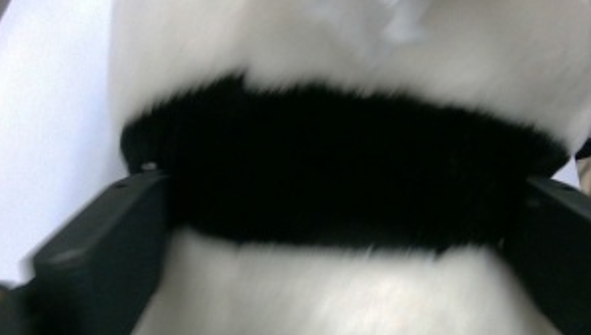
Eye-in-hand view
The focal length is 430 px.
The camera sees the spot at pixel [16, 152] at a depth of 0.20 meters.
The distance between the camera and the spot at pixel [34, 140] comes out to 0.21 meters.
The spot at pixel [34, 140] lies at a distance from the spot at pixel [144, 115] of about 0.14 meters.
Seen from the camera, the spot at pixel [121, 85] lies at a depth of 0.10 meters.
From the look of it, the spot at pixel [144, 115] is 0.10 meters from the camera.
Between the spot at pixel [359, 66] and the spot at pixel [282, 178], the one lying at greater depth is the spot at pixel [282, 178].
